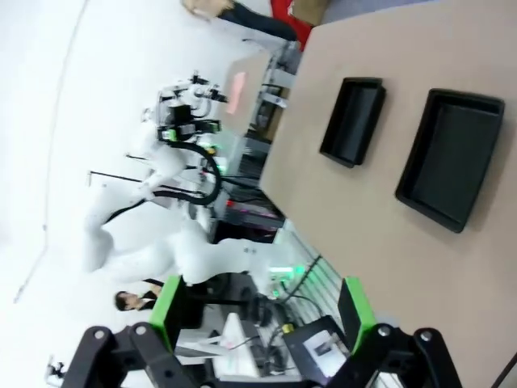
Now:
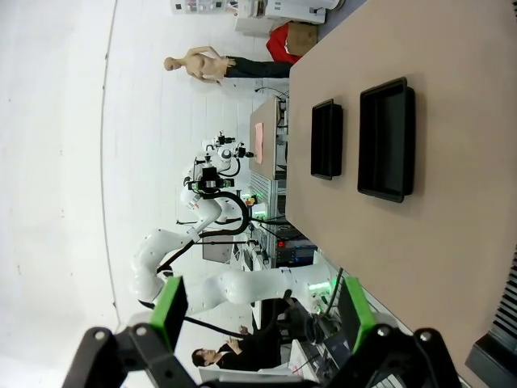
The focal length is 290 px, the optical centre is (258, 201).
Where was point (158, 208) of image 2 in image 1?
[110, 135]
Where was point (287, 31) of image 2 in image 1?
out of view
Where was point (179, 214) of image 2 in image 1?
[130, 147]
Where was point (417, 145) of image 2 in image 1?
[488, 174]
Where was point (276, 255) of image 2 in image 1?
[224, 215]
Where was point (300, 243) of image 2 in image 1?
[250, 208]
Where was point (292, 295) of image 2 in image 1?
[249, 273]
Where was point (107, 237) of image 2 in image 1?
[50, 155]
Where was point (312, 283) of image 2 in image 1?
[273, 265]
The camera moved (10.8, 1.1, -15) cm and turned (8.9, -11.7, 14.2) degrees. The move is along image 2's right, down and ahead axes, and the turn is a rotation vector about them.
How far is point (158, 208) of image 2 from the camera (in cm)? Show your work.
Match in image 1: (110, 135)
Lens distortion: too large to triangulate
Depth ≈ 328.8 cm
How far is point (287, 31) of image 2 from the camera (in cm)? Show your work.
Match in image 1: out of view, so can't triangulate
Depth ≈ 282.8 cm
